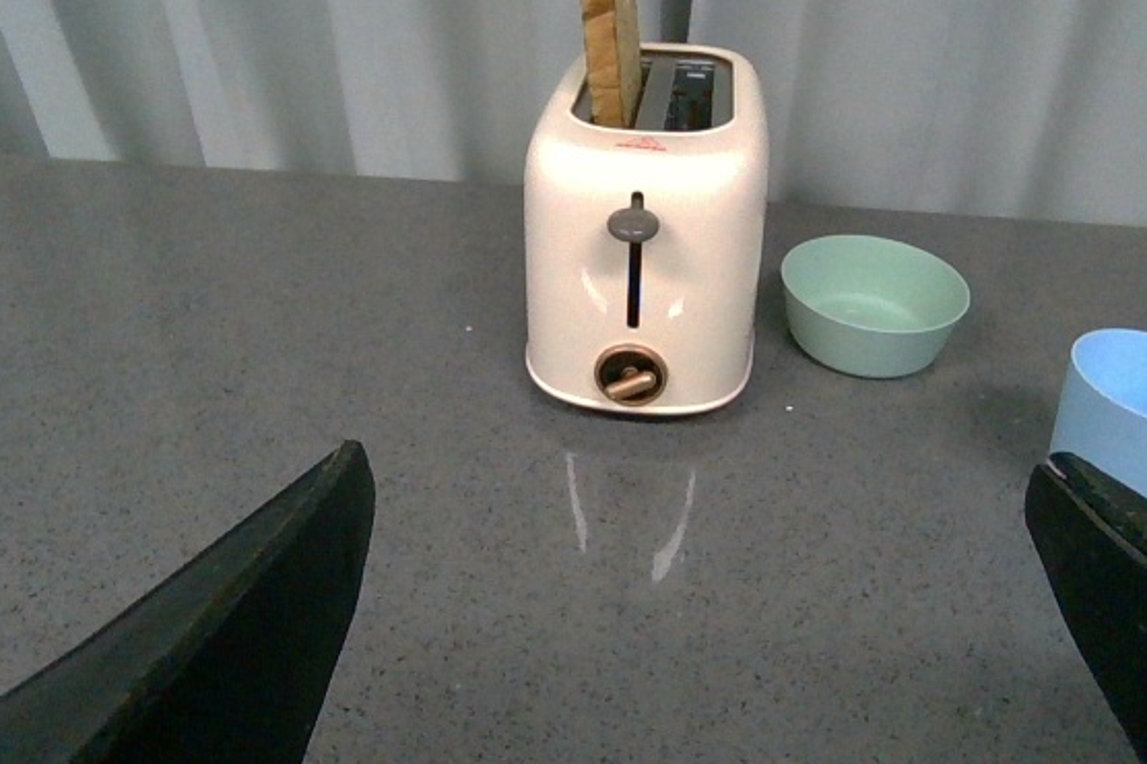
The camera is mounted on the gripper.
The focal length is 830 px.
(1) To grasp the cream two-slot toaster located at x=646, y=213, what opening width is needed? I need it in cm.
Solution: 12.0 centimeters
